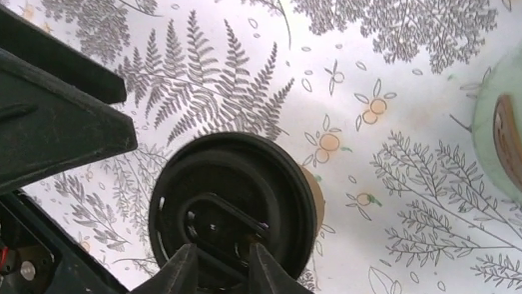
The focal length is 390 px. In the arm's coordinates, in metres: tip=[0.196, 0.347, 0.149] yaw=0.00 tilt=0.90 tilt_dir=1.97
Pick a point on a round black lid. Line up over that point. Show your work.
Round black lid: at (231, 193)
Going straight down, the gripper lands at: (250, 243)
Gap right in the picture ≈ -0.010 m
Gap up in the picture ≈ 0.021 m
Picture right, in the arm's axes = (cos(yaw), sin(yaw)) = (cos(0.00), sin(0.00)) = (1.000, 0.000)
Picture up, in the arm's axes = (-sin(yaw), cos(yaw)) = (0.000, 1.000)
Move = gap right × picture right + gap up × picture up = -0.010 × (1.000, 0.000) + 0.021 × (0.000, 1.000) = (-0.010, 0.021) m
New position = tip + move = (0.196, 0.347) + (-0.010, 0.021) = (0.186, 0.368) m
Length of the move = √((-0.010)² + 0.021²) = 0.023 m
Lined up already (within 0.02 m)? 0.023 ≥ 0.02, so no
